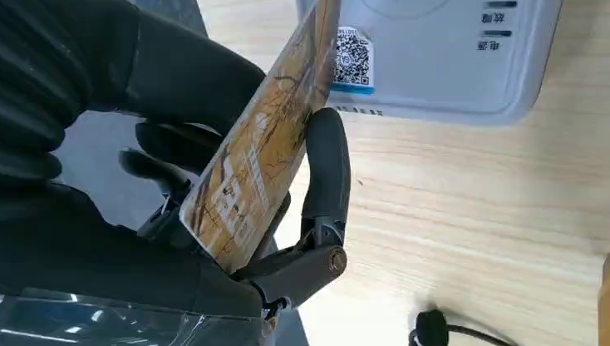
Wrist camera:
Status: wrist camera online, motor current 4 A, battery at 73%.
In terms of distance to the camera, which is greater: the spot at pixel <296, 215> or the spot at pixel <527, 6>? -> the spot at pixel <296, 215>
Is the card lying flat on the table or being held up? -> Held up
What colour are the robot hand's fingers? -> Black
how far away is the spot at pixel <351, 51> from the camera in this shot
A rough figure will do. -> 16 centimetres
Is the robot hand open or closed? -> It is closed around a card.
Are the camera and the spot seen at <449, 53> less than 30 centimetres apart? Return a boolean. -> true
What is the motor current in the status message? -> 4 A
